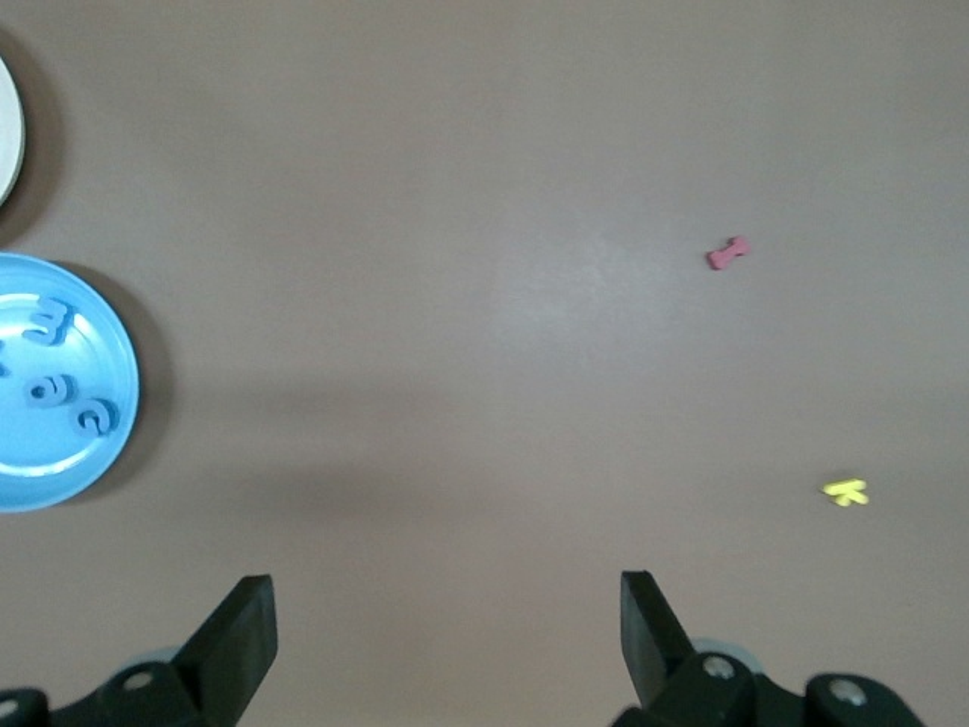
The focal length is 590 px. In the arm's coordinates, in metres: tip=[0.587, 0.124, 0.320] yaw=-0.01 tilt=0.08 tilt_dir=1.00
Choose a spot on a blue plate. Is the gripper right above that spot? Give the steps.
Blue plate: at (68, 364)
Spot straight below the gripper: (454, 418)
Gap right in the picture ~ -0.310 m
Gap up in the picture ~ 0.049 m
Picture right, in the arm's axes = (cos(yaw), sin(yaw)) = (cos(-0.01), sin(-0.01)) = (1.000, -0.010)
Picture up, in the arm's axes = (-sin(yaw), cos(yaw)) = (0.010, 1.000)
Move = gap right * picture right + gap up * picture up = -0.310 * (1.000, -0.010) + 0.049 * (0.010, 1.000) = (-0.310, 0.052) m
Target = tip + move = (0.587, 0.124) + (-0.310, 0.052) = (0.277, 0.176) m
Distance to move = sqrt((-0.310)**2 + 0.052**2) = 0.314 m
Lined up (within 0.02 m)? 0.314 >= 0.02, so no
